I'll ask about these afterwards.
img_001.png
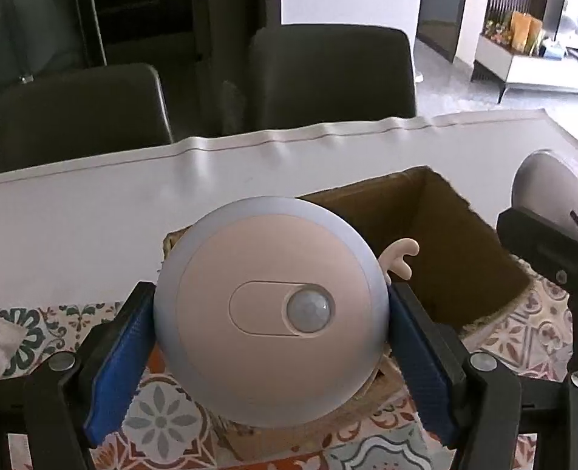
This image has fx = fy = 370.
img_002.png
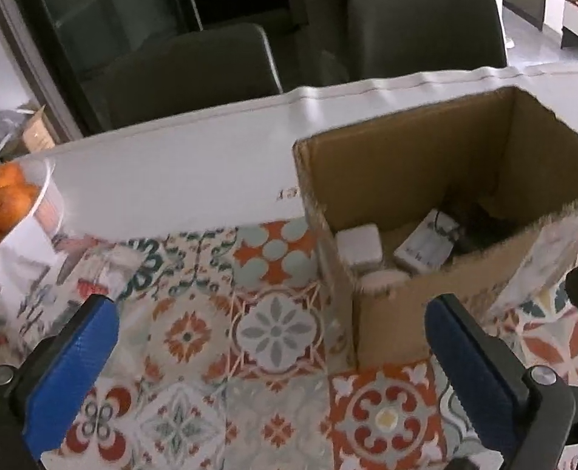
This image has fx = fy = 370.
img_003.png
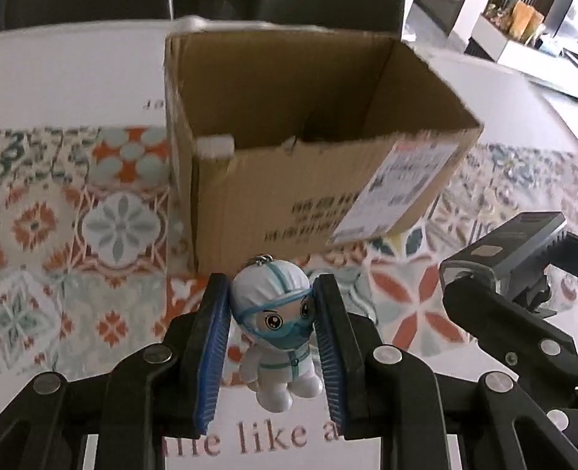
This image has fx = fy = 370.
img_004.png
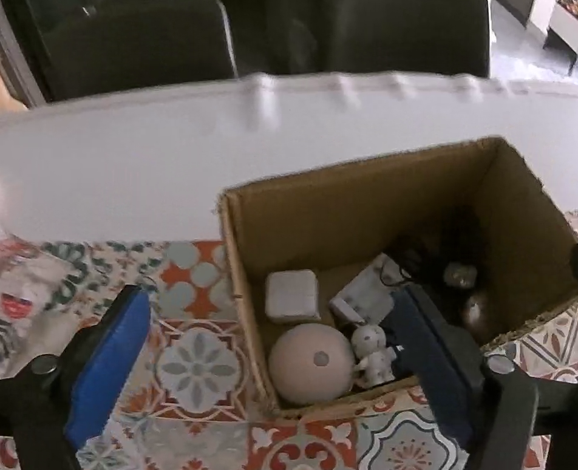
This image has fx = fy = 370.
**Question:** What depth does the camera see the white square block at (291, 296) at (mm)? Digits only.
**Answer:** 324

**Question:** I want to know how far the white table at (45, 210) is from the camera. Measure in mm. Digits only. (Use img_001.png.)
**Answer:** 485

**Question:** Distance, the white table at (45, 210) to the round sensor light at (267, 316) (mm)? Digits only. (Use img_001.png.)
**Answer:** 537

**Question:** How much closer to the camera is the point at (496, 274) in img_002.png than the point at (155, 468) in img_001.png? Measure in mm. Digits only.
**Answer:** 48

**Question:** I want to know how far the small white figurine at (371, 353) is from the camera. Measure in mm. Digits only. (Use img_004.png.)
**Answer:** 296

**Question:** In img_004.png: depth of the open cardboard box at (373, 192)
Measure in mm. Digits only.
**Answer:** 284

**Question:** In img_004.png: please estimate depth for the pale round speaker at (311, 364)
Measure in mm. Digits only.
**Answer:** 289

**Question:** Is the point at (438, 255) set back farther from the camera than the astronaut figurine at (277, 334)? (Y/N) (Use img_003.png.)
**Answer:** Y

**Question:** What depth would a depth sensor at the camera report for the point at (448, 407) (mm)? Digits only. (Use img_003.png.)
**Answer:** 68

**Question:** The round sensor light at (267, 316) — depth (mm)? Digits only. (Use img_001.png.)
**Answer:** 96

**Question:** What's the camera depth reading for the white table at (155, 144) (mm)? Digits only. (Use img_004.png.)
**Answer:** 495

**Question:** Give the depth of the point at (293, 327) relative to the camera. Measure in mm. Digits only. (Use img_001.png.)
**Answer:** 97

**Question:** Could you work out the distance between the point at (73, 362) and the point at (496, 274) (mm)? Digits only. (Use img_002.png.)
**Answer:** 247

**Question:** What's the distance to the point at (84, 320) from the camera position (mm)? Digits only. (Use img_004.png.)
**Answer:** 355

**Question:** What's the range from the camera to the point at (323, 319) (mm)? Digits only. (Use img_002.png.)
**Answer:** 363

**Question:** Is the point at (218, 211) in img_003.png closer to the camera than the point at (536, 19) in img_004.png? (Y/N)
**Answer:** Y

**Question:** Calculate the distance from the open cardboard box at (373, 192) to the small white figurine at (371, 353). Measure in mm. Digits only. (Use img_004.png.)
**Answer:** 132

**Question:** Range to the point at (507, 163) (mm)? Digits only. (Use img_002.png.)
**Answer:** 359

